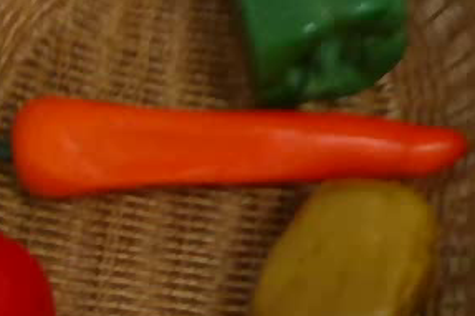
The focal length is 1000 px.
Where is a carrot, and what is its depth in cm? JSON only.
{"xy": [76, 146], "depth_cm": 38.0}
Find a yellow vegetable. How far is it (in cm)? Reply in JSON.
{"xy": [345, 275], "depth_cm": 34.6}
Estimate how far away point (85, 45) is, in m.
0.439
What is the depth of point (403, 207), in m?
0.357
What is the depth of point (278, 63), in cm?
37.8
